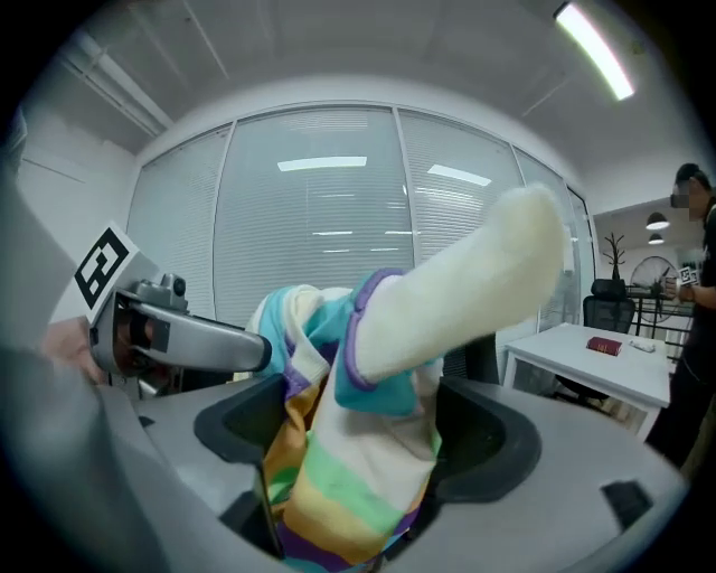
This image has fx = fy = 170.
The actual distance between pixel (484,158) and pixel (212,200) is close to 67.9 in.
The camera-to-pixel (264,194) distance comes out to 28.4 in.
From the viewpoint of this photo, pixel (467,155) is 32.0 in away.
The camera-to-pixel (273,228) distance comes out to 28.9 in.
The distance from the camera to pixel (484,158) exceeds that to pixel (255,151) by 4.8 in.
